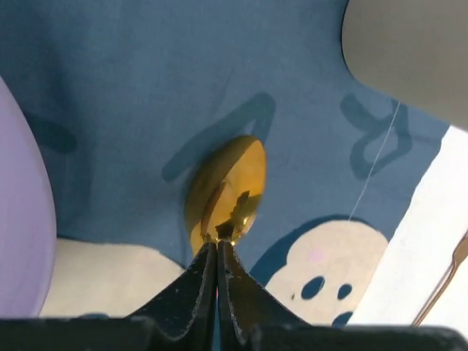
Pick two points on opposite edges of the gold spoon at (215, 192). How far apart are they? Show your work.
Real span: about 3.2 cm
Endpoints: (190, 185), (257, 205)
Span in pixels = sqrt((257 - 190)^2 + (205 - 185)^2) = 70 px
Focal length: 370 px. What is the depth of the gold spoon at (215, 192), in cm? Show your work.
Depth = focal length * real span / span in pixels = 370 * 3.2 / 70 = 16.9 cm
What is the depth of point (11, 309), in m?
0.134
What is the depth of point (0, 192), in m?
0.120
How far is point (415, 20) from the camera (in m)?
0.130
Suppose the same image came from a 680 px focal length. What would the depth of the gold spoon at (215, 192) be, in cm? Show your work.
Depth = focal length * real span / span in pixels = 680 * 3.2 / 70 = 31.1 cm
